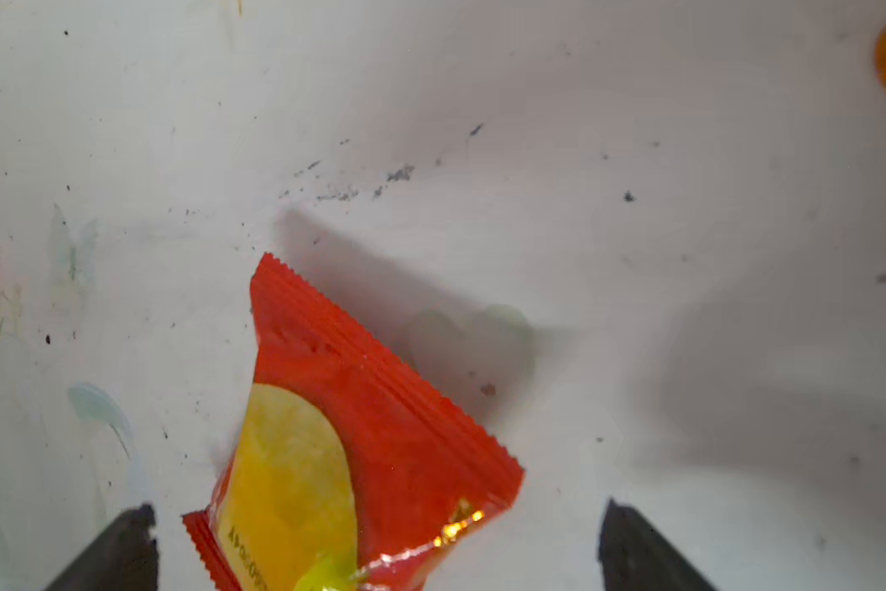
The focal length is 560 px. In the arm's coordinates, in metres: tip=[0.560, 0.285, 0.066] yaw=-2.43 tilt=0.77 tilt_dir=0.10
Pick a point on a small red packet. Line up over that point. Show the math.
Small red packet: at (367, 473)
Spot straight below the gripper: (448, 479)
Gap right in the image ≈ -0.019 m
Gap up in the image ≈ -0.004 m
Image right, in the arm's axes = (cos(yaw), sin(yaw)) = (cos(-2.43), sin(-2.43)) = (-0.757, -0.653)
Image up, in the arm's axes = (-sin(yaw), cos(yaw)) = (0.653, -0.757)
Move = gap right × image right + gap up × image up = -0.019 × (-0.757, -0.653) + (-0.004) × (0.653, -0.757) = (0.012, 0.015) m
Target = tip + move = (0.560, 0.285) + (0.012, 0.015) = (0.572, 0.300) m
Distance to move = √(0.012² + 0.015²) = 0.019 m
Lined up already (within 0.02 m)? 0.019 < 0.02, so yes
